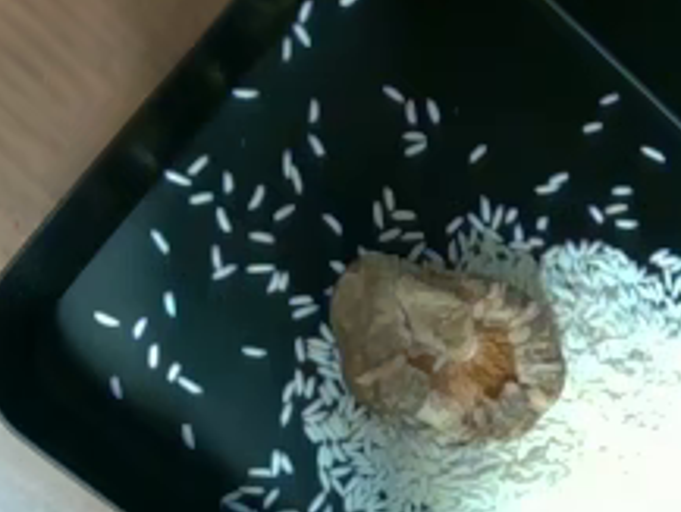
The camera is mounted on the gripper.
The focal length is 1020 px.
From where this photo was taken, how far away is point (221, 155) in centimeters?
26.8 centimeters
camera to point (415, 419) distance pls
I need it in centimeters.
26.4 centimeters
If I'm looking through this camera, how far away is point (513, 174) in centimeters?
28.4 centimeters
From this vantage point, how far off is point (447, 212) in centimeters?
27.9 centimeters
What's the camera's distance to point (444, 303) in centimeters?
25.6 centimeters
From point (89, 45), how far is point (513, 252) in centimeters?
12.4 centimeters
Distance of point (89, 45) from the lens in centimeters?
26.7 centimeters
